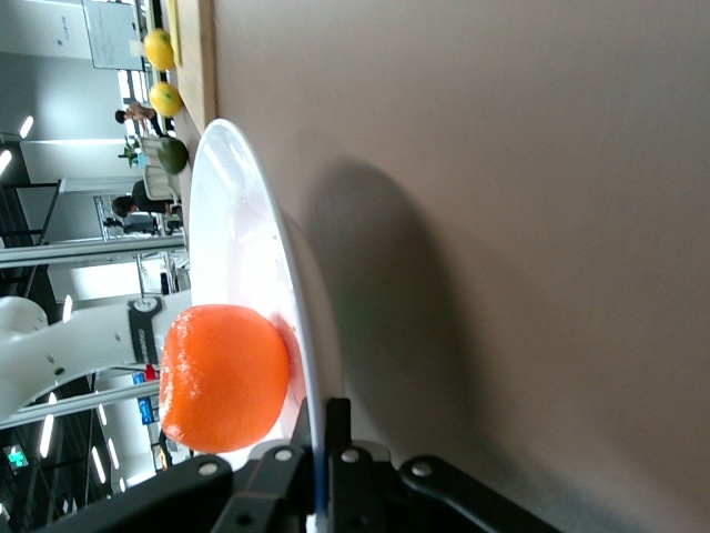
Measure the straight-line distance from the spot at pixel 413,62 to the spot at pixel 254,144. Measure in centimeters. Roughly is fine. ~26 cm.
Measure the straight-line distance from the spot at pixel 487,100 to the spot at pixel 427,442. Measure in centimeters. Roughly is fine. ~13 cm.
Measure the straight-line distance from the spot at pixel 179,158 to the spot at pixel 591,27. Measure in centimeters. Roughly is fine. ~97 cm.
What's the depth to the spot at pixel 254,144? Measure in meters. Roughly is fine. ~0.39 m.
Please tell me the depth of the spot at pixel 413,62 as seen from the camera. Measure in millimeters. ~157 mm.
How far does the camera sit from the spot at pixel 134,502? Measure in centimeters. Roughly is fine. ~10 cm.
